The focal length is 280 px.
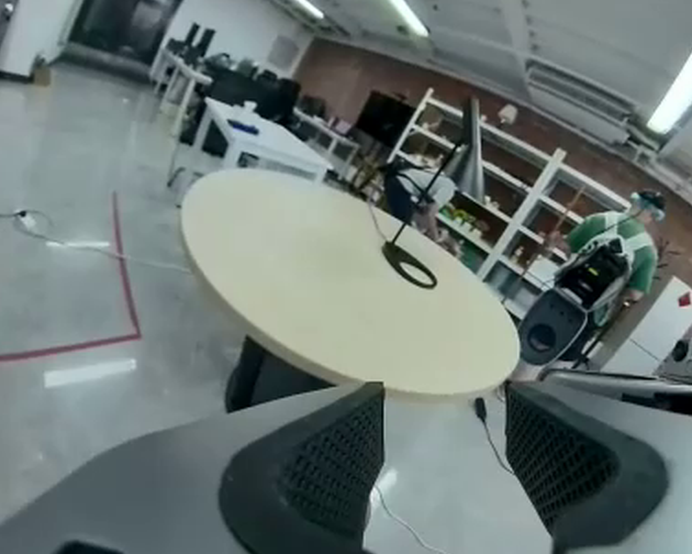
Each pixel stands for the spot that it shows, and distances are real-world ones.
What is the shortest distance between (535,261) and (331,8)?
5177 mm

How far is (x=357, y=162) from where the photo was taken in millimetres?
4533

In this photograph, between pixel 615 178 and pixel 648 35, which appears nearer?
pixel 648 35

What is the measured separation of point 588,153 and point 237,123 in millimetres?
3659

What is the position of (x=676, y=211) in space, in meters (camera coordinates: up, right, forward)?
(0.708, 3.681, 1.622)

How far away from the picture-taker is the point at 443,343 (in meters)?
0.505

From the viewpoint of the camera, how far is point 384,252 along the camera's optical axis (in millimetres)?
784

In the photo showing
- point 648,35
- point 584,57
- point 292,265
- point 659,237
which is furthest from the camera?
point 659,237

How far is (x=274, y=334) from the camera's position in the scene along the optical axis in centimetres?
37.7

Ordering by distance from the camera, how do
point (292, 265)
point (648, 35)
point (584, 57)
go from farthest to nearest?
1. point (584, 57)
2. point (648, 35)
3. point (292, 265)

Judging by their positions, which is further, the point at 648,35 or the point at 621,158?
the point at 621,158

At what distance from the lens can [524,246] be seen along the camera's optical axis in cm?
268.7

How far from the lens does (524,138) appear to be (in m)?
2.831

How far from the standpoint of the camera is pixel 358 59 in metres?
4.513

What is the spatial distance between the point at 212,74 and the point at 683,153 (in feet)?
16.884

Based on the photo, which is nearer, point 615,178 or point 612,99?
point 612,99

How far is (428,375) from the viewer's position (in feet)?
1.356

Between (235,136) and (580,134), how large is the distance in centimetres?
364.0

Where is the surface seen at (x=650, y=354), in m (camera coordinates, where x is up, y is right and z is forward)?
(-0.918, 2.954, 1.647)

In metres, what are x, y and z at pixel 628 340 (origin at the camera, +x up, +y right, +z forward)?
(-0.746, 2.760, 1.814)

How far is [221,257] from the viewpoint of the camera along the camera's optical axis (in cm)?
45.8

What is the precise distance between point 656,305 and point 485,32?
3.669 m

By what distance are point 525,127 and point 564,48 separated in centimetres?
128.6
